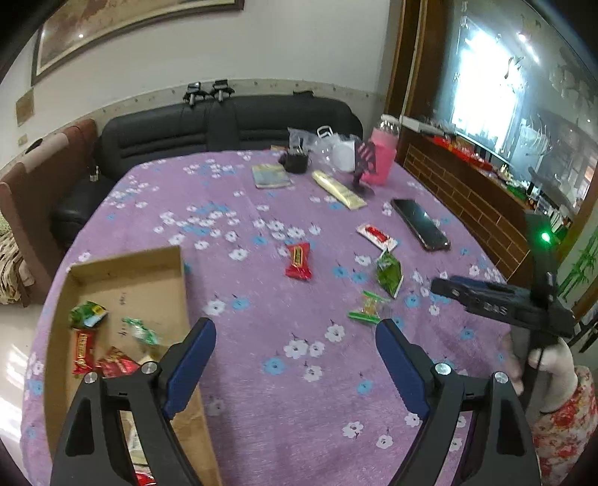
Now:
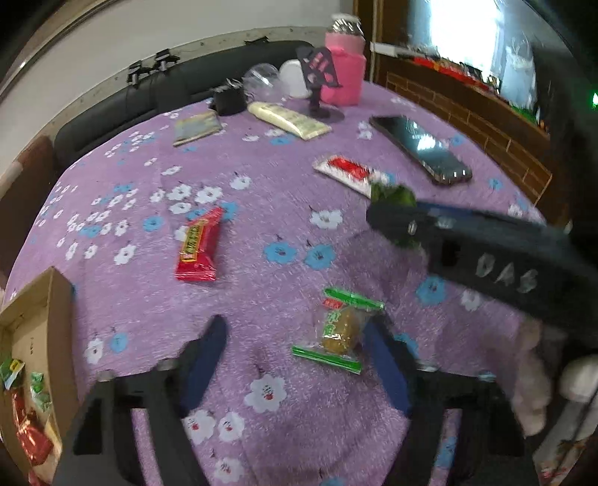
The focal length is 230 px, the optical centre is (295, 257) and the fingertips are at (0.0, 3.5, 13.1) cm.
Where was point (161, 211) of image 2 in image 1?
[264, 234]
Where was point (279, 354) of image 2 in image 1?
[341, 315]
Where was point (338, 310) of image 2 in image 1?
[370, 299]
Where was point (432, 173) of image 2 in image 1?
[423, 242]
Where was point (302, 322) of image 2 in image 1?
[352, 303]
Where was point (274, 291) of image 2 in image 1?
[338, 289]
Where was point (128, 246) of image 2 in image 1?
[240, 250]
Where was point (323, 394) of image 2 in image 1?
[362, 336]
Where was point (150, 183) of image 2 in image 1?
[247, 211]
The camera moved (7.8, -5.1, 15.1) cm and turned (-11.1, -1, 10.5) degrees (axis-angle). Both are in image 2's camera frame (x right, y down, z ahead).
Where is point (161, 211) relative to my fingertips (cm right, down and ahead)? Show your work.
Match in image 1: (264, 234)
Lens distortion: too large to triangulate
Estimated depth ≈ 20.0 cm
Right of the camera ≈ -13.5 cm
Down from the camera ≈ -4.7 cm
From the fingertips = (right, down, depth) - fingertips = (-13.5, -4.7, 20.0) - (0.0, 3.5, 13.1) = (-13.5, -8.2, 6.9) cm
Is that point where the fingertips would close? no
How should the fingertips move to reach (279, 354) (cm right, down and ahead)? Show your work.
Match in image 1: (341, 315)
Lens distortion: small
Corrected for the turn = (341, 315) rotated by (11.1, 1, -10.5) degrees = (350, 260)
Disparity in y = 260 - 354 = -94 px
Pixels from centre = 260 - 257 = 3 px
Depth = (focal length × move down - pixels from centre × move ahead) / disparity = (230 × (-5.1) - 3 × 15.1) / (-94) = (-1173 - 45.3) / (-94) = -1218.3 / (-94) = 13.0 cm
Right of the camera ≈ -1.0 cm
Down from the camera ≈ 5.8 cm
From the fingertips = (right, down, depth) - fingertips = (-1.0, 5.8, 13.0) - (0.0, 3.5, 13.1) = (-1.0, 2.3, -0.1) cm
Is that point where the fingertips would close? no
